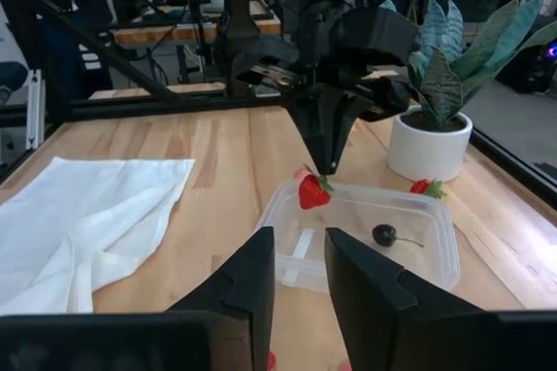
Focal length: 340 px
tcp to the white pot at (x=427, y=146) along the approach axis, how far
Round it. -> 32 centimetres in the pointing direction.
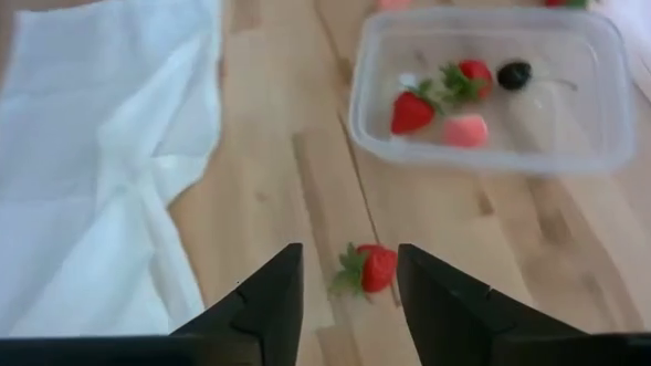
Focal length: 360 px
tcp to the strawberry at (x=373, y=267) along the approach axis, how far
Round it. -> 10 centimetres in the pointing direction.
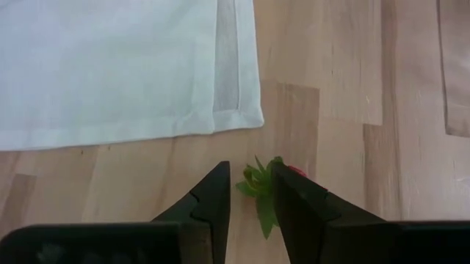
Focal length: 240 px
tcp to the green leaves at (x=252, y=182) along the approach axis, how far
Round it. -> 3 centimetres in the pointing direction.
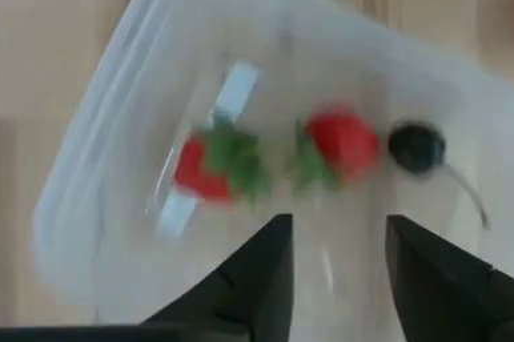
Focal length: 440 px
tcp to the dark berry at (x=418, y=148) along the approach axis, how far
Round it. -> 8 centimetres in the pointing direction.
